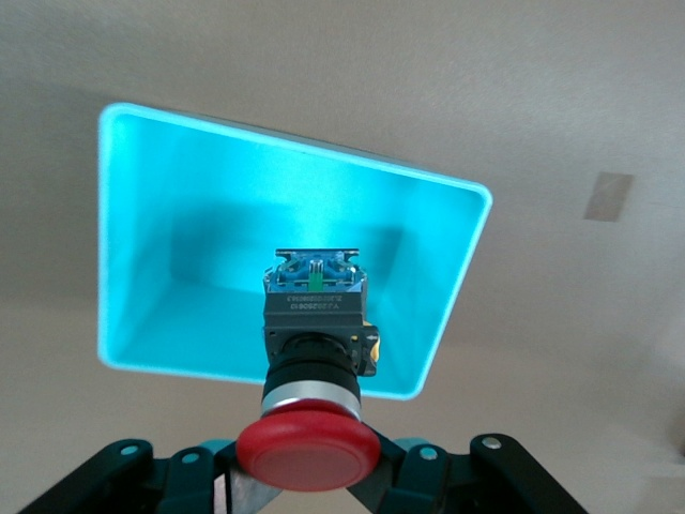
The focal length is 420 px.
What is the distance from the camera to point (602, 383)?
31.2 centimetres

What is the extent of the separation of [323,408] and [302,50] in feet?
0.54

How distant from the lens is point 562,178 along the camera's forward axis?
0.24 m

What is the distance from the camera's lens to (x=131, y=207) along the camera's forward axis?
16.7 centimetres

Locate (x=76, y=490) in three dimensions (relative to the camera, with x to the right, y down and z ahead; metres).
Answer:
(-0.057, 0.048, 0.087)

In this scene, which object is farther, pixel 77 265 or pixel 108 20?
pixel 77 265

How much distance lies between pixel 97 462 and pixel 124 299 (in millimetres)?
96

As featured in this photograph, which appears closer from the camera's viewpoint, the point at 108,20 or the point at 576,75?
the point at 108,20

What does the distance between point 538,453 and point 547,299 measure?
0.484ft

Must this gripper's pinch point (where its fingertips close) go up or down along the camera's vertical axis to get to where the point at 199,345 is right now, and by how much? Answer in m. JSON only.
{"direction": "up", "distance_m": 0.023}

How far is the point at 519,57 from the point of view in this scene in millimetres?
210

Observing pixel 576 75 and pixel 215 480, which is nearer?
pixel 215 480

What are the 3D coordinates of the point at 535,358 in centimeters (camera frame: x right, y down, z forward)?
(13.5, 6.8, 29.3)

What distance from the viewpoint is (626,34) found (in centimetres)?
21.1

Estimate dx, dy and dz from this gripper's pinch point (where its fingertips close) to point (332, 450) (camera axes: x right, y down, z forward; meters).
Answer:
(0.007, -0.016, -0.063)

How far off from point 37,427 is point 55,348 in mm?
65

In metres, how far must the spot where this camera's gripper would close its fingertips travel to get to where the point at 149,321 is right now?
0.10

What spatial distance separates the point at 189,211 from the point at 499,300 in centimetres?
19.6

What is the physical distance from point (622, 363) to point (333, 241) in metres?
0.24

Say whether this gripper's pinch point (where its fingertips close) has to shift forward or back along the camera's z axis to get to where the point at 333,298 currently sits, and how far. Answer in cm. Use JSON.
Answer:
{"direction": "back", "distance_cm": 2.5}

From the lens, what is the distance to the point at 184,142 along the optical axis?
20.7cm

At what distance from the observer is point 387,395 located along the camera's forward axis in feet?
0.66

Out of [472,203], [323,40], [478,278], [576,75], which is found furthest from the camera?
[478,278]

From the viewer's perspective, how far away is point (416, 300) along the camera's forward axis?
8.23 inches

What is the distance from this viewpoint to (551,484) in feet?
0.30

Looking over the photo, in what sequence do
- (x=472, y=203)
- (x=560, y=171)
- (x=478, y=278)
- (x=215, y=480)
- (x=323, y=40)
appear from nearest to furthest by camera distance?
1. (x=215, y=480)
2. (x=472, y=203)
3. (x=323, y=40)
4. (x=560, y=171)
5. (x=478, y=278)

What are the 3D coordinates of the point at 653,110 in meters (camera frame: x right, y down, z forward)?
(0.171, -0.084, 0.229)
